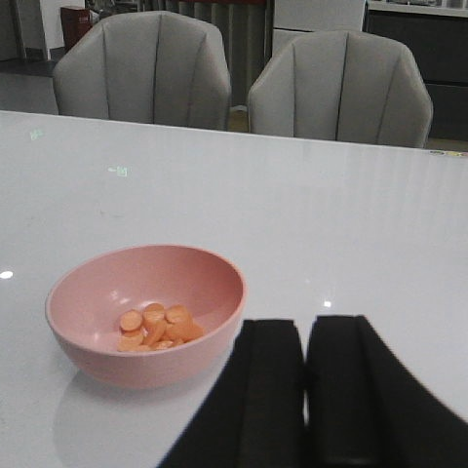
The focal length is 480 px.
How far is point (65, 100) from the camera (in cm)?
130.4
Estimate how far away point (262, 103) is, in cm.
125.9
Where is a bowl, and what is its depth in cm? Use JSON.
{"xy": [128, 278], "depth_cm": 38.5}
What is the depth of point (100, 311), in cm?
36.7
